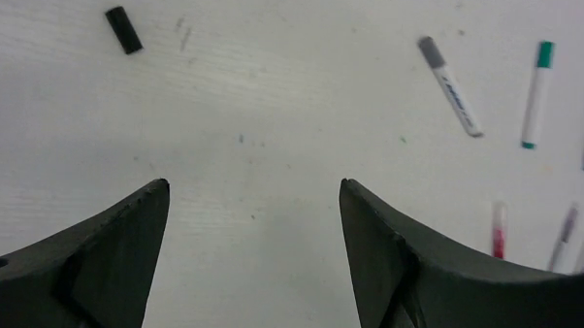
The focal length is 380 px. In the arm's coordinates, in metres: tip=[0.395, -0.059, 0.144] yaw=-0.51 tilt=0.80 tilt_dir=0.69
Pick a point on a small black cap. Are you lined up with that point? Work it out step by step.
Small black cap: at (116, 16)
Where the gripper would land if lowered vertically: (198, 133)
Offset right in the picture ≈ -0.053 m
Offset up in the picture ≈ 0.081 m
Picture right, in the arm's axes = (cos(yaw), sin(yaw)) = (cos(-0.51), sin(-0.51)) = (0.873, -0.488)
Picture up, in the arm's axes = (-sin(yaw), cos(yaw)) = (0.488, 0.873)
Move = offset right × picture right + offset up × picture up = -0.053 × (0.873, -0.488) + 0.081 × (0.488, 0.873) = (-0.007, 0.097) m
Target = tip + move = (0.395, -0.059) + (-0.007, 0.097) = (0.388, 0.038) m
Length of the move = √((-0.007)² + 0.097²) = 0.097 m
Lined up (within 0.02 m)? 0.097 ≥ 0.02, so no
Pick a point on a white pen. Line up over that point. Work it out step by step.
White pen: at (451, 87)
Where the gripper would land if lowered vertically: (198, 133)
Offset right in the picture ≈ 0.247 m
Offset up in the picture ≈ 0.033 m
Picture right, in the arm's axes = (cos(yaw), sin(yaw)) = (cos(-0.51), sin(-0.51)) = (0.873, -0.488)
Picture up, in the arm's axes = (-sin(yaw), cos(yaw)) = (0.488, 0.873)
Move = offset right × picture right + offset up × picture up = 0.247 × (0.873, -0.488) + 0.033 × (0.488, 0.873) = (0.232, -0.092) m
Target = tip + move = (0.395, -0.059) + (0.232, -0.092) = (0.627, -0.151) m
Length of the move = √(0.232² + (-0.092)²) = 0.250 m
Already lined up (within 0.02 m)? 0.250 ≥ 0.02, so no
